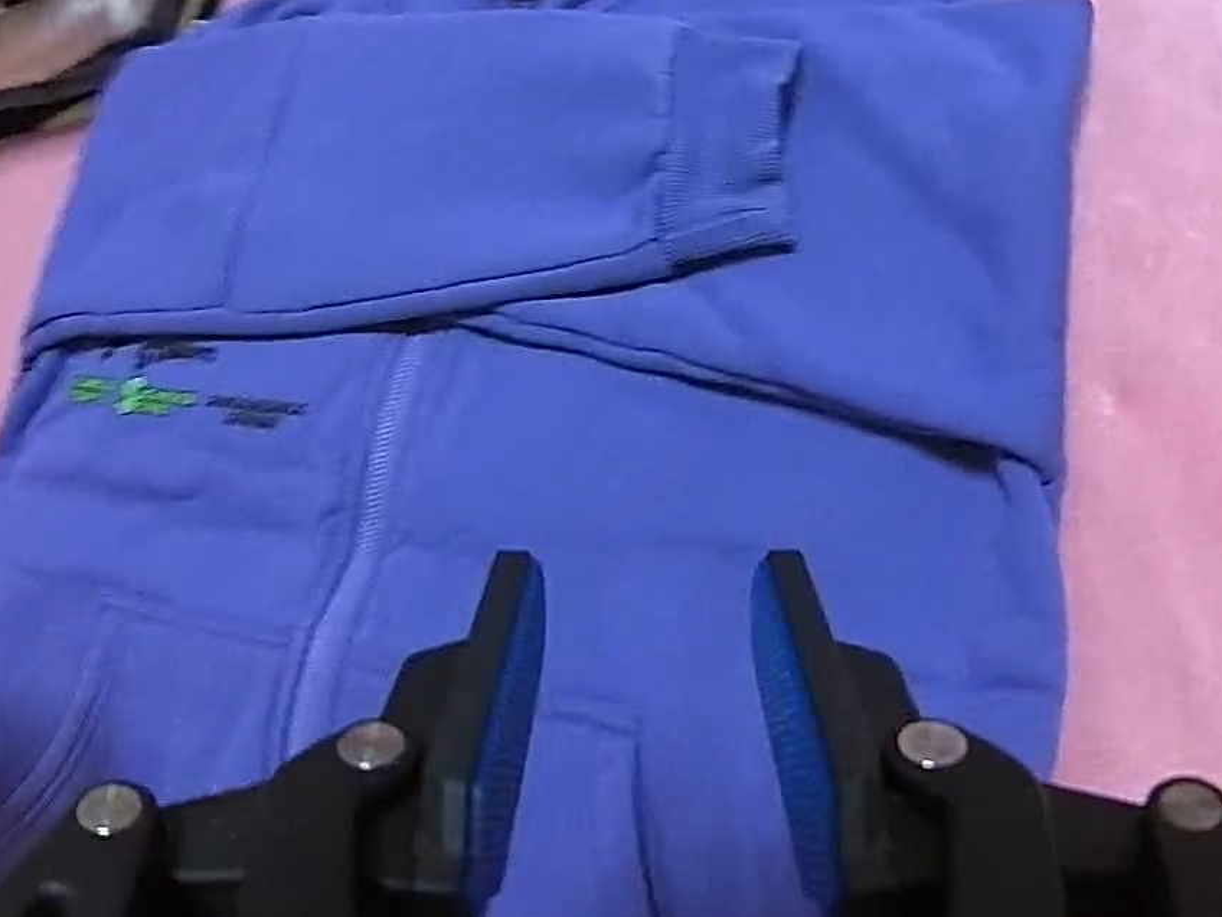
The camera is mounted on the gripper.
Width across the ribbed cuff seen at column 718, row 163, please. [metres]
0.046 m

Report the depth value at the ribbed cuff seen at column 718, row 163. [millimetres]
329 mm

